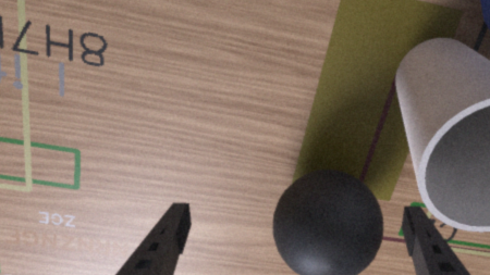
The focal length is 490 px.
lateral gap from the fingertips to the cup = 10.0 centimetres to the right
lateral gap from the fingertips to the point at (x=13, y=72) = 15.8 centimetres to the left
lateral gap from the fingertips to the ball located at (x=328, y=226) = 1.4 centimetres to the right
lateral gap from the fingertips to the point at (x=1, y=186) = 18.7 centimetres to the left
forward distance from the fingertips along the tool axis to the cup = 8.9 centimetres
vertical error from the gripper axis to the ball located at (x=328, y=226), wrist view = 6.7 centimetres down
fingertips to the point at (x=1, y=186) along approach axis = 12.3 centimetres
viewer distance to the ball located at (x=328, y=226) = 26.1 centimetres
